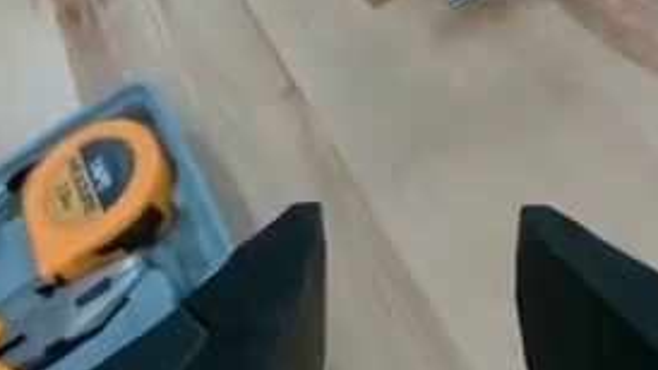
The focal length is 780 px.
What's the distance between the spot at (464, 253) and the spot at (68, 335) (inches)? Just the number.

5.4

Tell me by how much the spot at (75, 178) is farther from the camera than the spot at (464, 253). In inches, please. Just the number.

1.8

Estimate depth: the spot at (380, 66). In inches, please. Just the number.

12.7

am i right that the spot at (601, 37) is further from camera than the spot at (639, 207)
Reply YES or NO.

YES

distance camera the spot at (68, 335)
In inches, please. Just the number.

10.9

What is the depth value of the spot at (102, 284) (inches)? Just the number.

11.2

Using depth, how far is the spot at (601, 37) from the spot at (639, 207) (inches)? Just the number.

3.0

